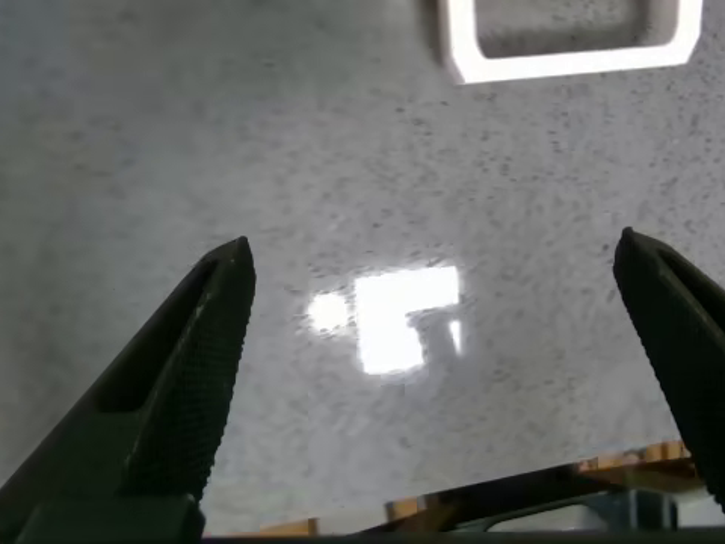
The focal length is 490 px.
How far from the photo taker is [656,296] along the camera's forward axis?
97 mm

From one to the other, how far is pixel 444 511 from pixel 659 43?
425 millimetres

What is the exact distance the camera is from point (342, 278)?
0.323m

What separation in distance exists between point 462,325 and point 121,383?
0.926ft

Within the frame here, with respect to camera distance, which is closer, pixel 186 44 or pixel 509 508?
pixel 186 44

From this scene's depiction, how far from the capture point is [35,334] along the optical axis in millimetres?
314

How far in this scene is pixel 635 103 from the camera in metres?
0.311

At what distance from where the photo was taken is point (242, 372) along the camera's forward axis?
33.4 cm

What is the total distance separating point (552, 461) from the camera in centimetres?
38.1

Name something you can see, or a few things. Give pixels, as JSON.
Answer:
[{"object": "handle", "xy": [571, 52]}]

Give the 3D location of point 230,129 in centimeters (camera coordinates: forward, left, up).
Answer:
(29.3, 7.7, 8.4)

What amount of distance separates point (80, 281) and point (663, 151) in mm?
390

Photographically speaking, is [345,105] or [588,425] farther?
[588,425]

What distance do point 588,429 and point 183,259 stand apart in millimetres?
327

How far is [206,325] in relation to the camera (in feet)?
0.310

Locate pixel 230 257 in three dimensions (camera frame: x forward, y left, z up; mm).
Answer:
(111, 29, 3)

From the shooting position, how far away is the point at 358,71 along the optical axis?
29.1cm

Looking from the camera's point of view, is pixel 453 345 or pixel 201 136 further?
pixel 453 345
